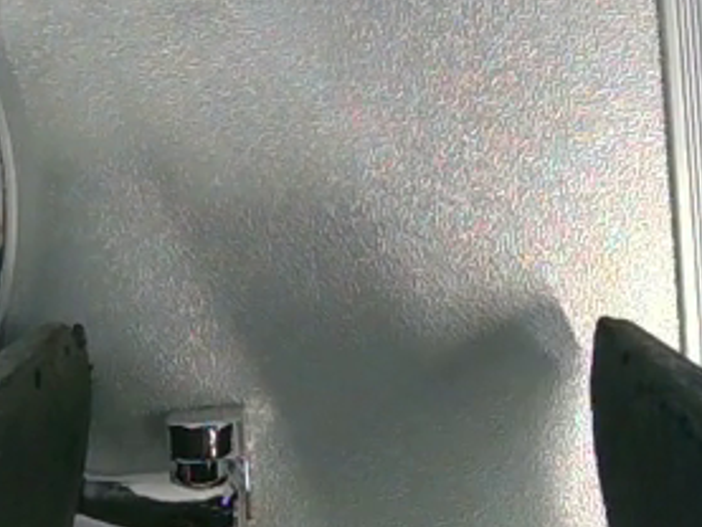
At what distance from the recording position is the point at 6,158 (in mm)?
150

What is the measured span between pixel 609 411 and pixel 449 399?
30 mm

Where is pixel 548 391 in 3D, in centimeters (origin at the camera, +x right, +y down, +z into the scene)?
(2.9, 1.9, 16.1)

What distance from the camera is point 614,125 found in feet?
0.53

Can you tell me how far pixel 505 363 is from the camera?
16.0 cm

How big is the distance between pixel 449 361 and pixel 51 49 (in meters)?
0.07

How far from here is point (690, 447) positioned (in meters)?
0.11

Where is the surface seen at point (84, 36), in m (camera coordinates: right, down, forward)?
(-0.038, -0.032, 0.155)

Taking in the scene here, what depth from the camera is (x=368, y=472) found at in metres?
0.16

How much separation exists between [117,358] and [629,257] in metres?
0.07

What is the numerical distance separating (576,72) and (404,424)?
0.188 ft

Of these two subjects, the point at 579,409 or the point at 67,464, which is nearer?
the point at 67,464

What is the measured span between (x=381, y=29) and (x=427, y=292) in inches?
1.53

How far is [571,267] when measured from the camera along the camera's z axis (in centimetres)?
16.1

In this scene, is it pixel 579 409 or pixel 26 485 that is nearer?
pixel 26 485

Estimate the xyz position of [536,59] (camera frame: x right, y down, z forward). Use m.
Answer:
(0.027, -0.030, 0.159)

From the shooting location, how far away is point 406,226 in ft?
0.52

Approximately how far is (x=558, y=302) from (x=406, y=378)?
2.5 cm

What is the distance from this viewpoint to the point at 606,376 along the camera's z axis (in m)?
0.14

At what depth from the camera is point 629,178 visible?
161 mm

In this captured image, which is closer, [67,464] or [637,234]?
[67,464]
